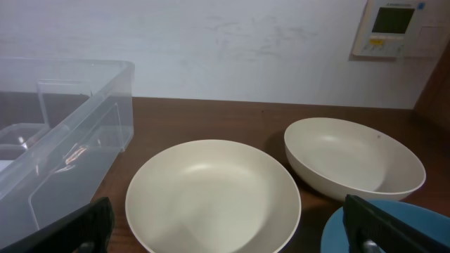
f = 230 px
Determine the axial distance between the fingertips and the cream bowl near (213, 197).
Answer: around 18.0 centimetres
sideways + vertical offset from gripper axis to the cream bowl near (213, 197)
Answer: left: 1.5 centimetres, then down: 15.5 centimetres
